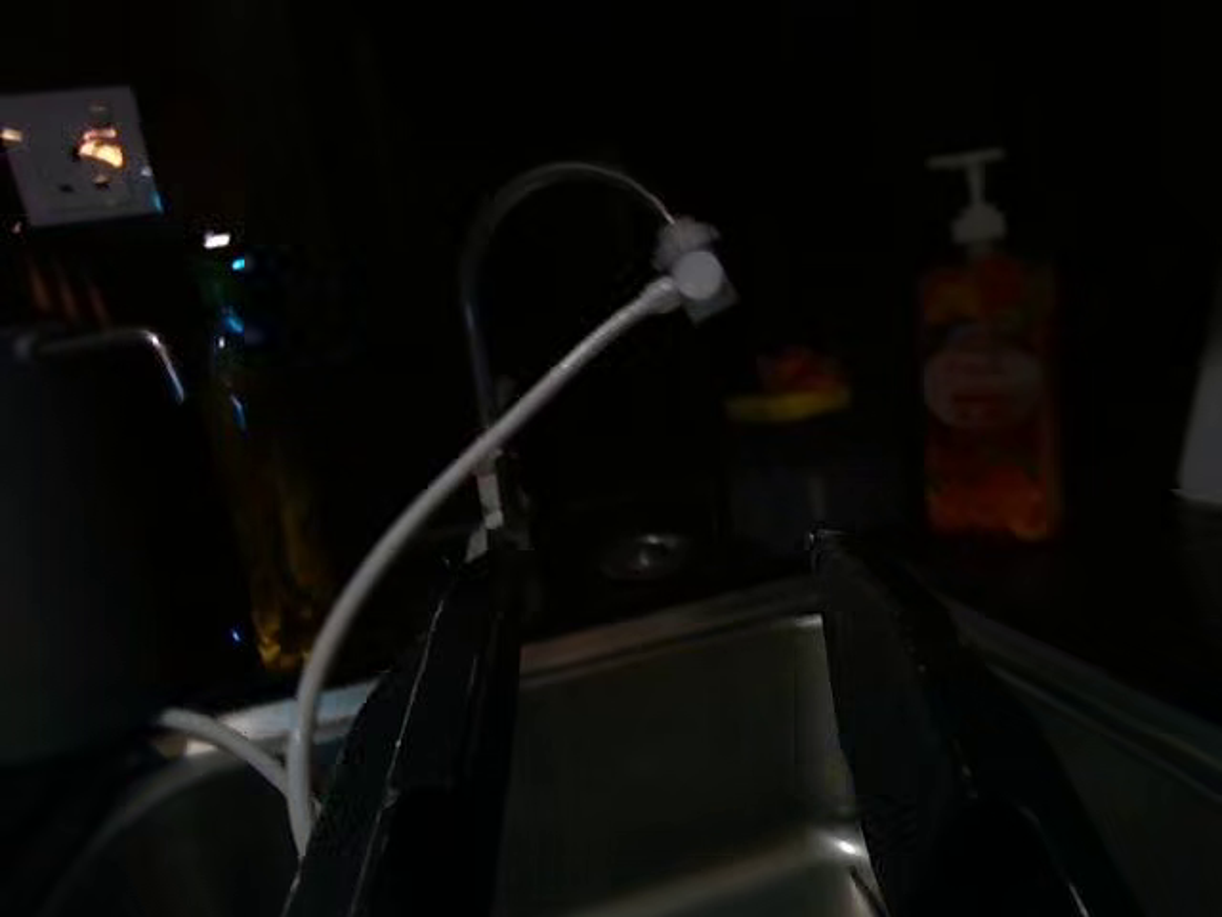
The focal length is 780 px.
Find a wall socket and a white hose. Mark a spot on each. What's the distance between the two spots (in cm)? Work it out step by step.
Wall socket: at (73, 144), depth ≈ 52.4 cm
White hose: at (659, 297), depth ≈ 46.6 cm
Gap in the image plane ≈ 40.9 cm
Depth gap = 52.4 − 46.6 = 5.8 cm
Total distance = √(gap in the image plane² + depth gap²) = √(40.9² + 5.8²) = 41.3 cm
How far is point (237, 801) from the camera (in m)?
0.465
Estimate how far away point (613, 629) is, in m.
0.551
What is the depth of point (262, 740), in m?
0.485
